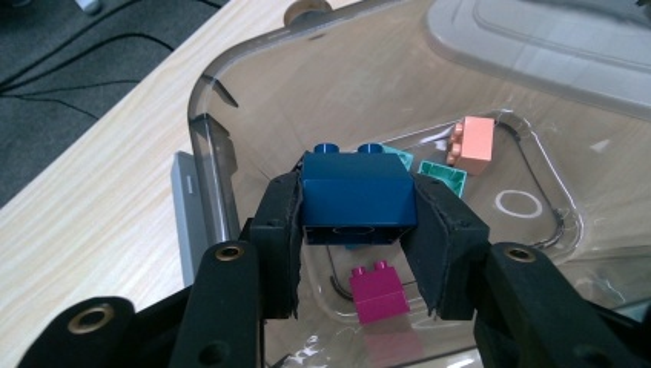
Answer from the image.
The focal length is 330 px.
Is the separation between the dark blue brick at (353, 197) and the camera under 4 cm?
nope
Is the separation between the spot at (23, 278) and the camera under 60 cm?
yep
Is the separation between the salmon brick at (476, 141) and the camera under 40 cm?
yep
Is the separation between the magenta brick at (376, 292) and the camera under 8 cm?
nope
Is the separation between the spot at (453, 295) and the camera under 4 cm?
nope
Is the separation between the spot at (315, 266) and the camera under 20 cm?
nope
